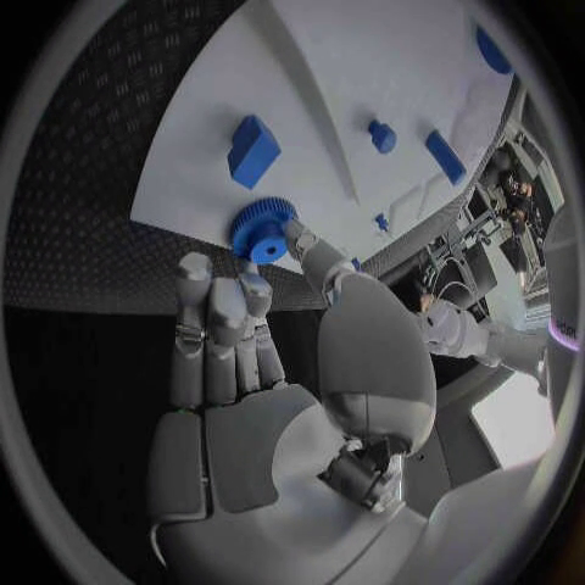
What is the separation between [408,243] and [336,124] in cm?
46.3

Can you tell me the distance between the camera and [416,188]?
0.160 m

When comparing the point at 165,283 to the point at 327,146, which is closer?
the point at 327,146

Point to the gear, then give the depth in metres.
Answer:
(260,233), 0.115 metres

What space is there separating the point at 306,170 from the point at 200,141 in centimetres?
7.1

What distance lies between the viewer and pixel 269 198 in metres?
0.114

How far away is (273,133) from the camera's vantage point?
0.075m

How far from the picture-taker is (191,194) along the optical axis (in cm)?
8.5

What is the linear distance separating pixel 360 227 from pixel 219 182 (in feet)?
0.603

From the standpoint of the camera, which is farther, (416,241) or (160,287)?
(416,241)

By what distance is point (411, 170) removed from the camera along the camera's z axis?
125 millimetres

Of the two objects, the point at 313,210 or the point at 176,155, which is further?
the point at 313,210

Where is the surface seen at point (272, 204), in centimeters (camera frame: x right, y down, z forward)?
(-1.1, -5.1, 11.3)

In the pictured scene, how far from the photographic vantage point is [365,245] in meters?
0.270

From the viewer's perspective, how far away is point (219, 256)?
0.155 meters

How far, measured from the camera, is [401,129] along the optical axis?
0.076 m

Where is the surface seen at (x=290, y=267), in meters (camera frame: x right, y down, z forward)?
(0.005, -0.027, 0.229)

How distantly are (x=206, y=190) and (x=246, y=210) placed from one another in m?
0.032
